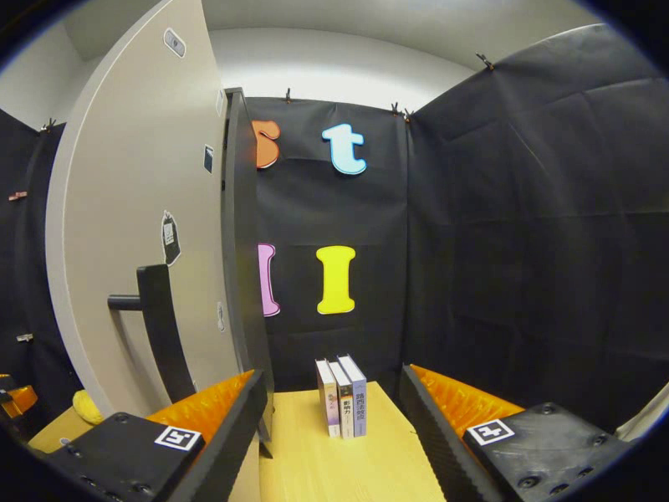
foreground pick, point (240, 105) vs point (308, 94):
Point (240, 105)
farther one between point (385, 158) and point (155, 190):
Point (385, 158)
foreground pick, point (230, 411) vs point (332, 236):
Point (230, 411)
